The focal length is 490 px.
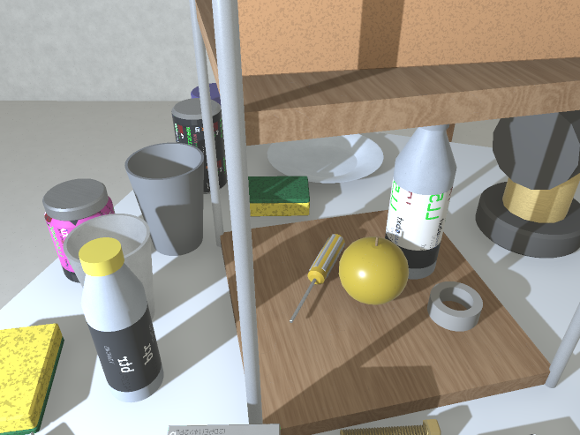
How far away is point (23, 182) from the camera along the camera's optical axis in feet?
7.838

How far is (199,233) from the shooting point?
0.593 metres

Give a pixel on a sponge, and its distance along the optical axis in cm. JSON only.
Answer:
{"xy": [279, 196], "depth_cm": 64.7}

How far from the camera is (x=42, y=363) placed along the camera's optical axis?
43.3cm

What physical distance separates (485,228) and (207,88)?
0.376 meters

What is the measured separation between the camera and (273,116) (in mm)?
237

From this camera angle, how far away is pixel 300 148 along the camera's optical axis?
80.5cm

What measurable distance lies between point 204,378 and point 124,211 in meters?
0.306

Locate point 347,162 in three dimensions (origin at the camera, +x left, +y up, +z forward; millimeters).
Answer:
(-90, 86, 768)

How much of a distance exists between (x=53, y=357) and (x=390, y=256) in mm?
327

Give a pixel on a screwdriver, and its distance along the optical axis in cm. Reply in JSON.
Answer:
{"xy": [322, 265], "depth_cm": 52.1}

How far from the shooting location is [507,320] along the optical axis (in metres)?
0.482

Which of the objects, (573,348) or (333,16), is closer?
(333,16)

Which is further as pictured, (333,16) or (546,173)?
(546,173)

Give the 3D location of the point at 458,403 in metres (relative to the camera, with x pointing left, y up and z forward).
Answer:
(-0.146, -0.161, 0.428)

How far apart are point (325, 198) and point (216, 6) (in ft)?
1.648

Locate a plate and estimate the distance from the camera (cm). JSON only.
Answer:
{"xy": [327, 158], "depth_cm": 78.0}

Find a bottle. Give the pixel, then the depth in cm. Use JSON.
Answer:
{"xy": [421, 198], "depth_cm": 47.1}

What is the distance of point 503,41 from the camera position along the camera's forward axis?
0.929 feet

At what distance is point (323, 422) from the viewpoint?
0.398 metres

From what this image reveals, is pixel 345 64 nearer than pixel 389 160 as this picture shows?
Yes
